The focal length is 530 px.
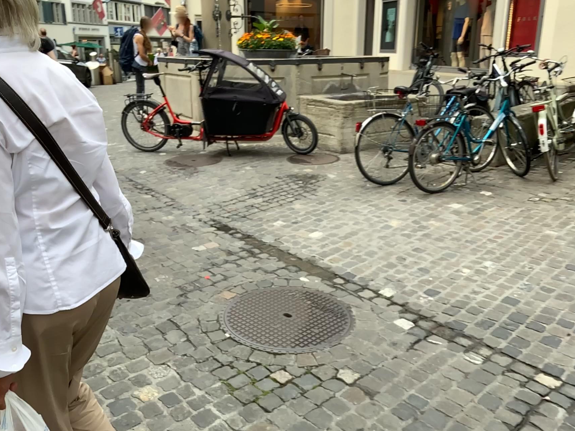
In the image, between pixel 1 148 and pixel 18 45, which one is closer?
pixel 1 148

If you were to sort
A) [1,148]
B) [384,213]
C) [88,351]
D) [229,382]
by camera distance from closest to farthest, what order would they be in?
[1,148], [88,351], [229,382], [384,213]

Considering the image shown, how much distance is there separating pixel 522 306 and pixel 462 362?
73 cm

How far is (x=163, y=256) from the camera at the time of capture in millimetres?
3702

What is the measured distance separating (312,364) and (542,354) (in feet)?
3.66

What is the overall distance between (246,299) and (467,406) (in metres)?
1.35

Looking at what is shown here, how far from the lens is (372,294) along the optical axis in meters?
3.18

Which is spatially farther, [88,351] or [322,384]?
[322,384]

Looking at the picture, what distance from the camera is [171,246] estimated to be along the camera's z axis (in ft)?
12.8

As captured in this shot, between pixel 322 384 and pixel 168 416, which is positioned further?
pixel 322 384

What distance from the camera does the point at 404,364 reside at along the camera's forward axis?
2.49 meters

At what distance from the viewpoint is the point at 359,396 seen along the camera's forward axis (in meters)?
2.23

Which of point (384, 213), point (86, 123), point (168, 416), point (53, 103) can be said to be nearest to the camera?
point (53, 103)

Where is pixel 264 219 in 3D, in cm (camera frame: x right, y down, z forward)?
(-20, 3, 448)

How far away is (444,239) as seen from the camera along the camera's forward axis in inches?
155

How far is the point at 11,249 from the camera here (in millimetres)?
1021

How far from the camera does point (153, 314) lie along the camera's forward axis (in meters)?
2.87

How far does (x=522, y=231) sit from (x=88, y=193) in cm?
361

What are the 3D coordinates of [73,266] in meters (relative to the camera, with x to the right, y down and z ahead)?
(-0.47, 0.11, 1.15)

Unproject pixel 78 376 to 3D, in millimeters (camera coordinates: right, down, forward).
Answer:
(-566, 438, 1430)

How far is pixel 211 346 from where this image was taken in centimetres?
258

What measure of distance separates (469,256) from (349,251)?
2.66ft

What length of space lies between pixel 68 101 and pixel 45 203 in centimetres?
22
